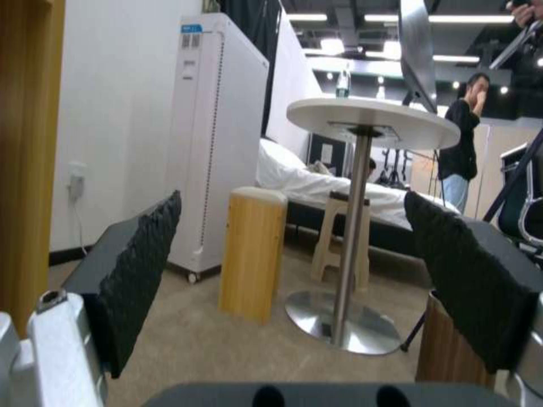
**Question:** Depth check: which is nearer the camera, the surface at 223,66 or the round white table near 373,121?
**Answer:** the round white table near 373,121

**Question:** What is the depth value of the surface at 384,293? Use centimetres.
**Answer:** 176.2 cm

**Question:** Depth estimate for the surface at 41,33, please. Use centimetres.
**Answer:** 54.9 cm

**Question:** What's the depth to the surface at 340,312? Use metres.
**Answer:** 1.210 m

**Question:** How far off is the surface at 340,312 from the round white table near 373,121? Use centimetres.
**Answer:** 62.6 cm

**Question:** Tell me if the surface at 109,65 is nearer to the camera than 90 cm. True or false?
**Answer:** false

